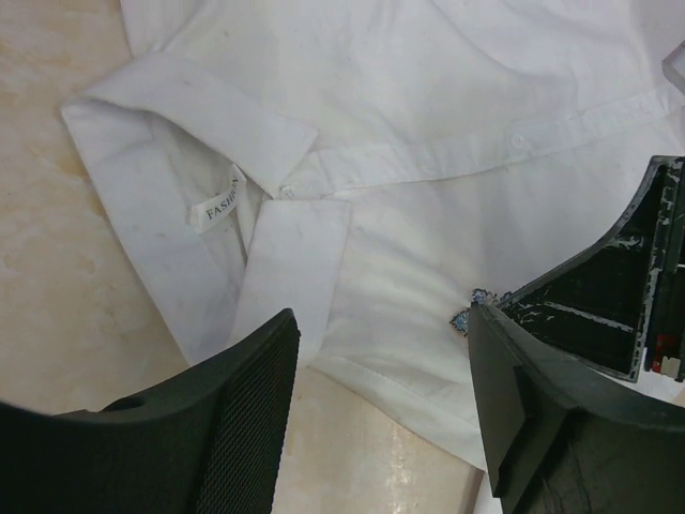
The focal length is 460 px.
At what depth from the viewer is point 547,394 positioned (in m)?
0.08

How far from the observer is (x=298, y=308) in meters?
0.25

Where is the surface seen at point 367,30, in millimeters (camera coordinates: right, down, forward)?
(18, -158, 322)

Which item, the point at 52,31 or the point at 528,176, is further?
the point at 528,176

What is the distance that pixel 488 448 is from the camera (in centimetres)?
11.7

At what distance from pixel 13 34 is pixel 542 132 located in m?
0.34

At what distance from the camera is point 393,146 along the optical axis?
302mm

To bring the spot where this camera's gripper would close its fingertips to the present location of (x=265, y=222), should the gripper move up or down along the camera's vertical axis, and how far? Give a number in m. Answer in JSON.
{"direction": "up", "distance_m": 0.039}

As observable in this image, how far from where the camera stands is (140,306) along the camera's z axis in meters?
0.23

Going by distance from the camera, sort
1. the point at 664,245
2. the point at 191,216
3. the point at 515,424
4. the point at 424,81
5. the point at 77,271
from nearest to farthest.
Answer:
the point at 515,424 → the point at 664,245 → the point at 77,271 → the point at 191,216 → the point at 424,81

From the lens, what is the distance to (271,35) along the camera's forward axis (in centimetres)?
29.7

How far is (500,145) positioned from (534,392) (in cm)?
28.0

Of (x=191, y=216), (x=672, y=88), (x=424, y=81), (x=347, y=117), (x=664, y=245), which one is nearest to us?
(x=664, y=245)

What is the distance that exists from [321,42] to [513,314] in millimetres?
213

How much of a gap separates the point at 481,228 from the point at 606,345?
11.9 cm

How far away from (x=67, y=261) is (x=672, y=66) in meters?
0.29

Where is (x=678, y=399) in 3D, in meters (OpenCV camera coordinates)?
(0.253, 0.108, 0.323)

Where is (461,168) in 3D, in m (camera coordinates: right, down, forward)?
(0.082, -0.061, 0.312)

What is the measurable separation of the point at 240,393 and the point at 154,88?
226 millimetres

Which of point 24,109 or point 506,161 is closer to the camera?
point 24,109

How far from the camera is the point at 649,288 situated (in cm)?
18.8

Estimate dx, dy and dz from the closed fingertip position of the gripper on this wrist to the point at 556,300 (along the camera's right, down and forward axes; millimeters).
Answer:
(92, 3, 75)

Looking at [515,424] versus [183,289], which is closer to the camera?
[515,424]

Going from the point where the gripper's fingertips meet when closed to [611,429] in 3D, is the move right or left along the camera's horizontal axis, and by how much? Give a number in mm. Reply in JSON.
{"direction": "right", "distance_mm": 18}

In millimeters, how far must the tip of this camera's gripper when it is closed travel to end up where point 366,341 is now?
119

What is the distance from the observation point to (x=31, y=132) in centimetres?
24.1

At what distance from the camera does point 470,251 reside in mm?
299
